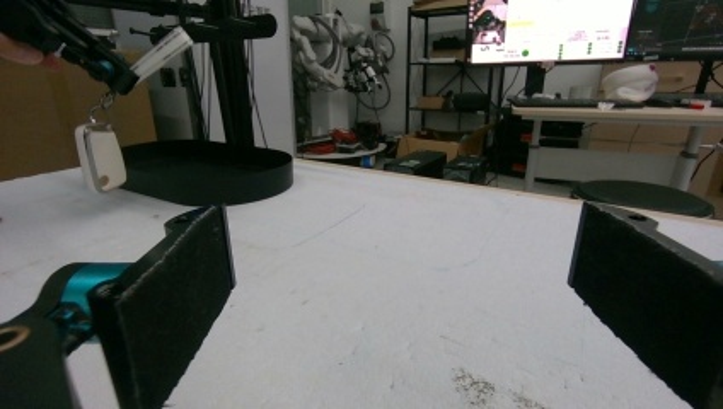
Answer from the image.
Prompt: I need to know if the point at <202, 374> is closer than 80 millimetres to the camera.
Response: No.

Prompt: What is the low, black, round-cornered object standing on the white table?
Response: A black tray

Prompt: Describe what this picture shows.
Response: A gripper's two black jaws are open over a white tabletop in a cluttered lab, with a white tag hanging at the left near a black tray, and shelves, a desk and screens in the background.

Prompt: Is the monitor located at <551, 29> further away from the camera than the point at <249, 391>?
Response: Yes.

